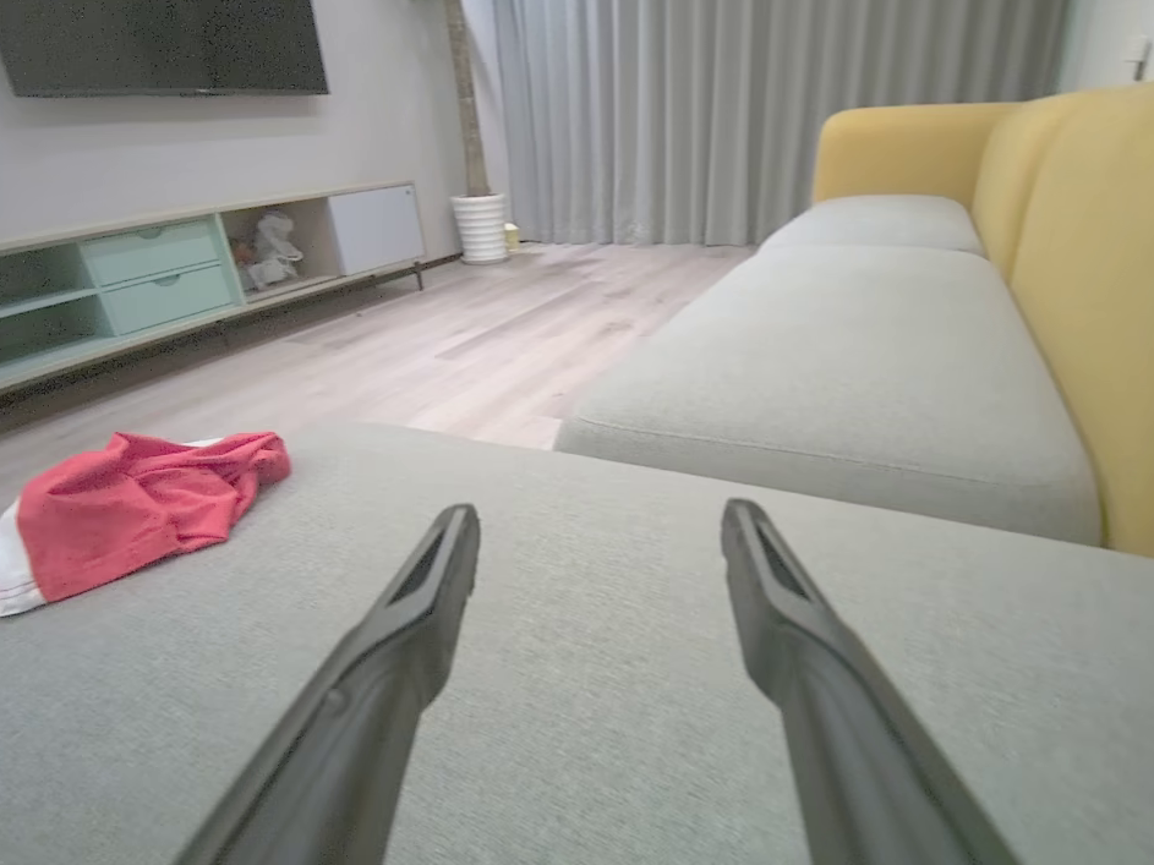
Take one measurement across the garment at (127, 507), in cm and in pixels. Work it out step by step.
Real size ~ 8.7 cm
Opposite edges: (106, 448), (148, 563)
Size in the image = sqrt((148 - 106)**2 + (563 - 448)**2) = 122 px
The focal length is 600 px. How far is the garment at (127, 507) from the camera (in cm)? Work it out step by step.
Distance = focal length * real size / size in the image = 600 * 8.7 / 122 = 42.8 cm
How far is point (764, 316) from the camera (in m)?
0.895
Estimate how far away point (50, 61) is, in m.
1.761
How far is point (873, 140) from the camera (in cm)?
239.3
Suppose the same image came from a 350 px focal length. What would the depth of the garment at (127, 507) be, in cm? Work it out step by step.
Distance = focal length * real size / size in the image = 350 * 8.7 / 122 = 25.0 cm
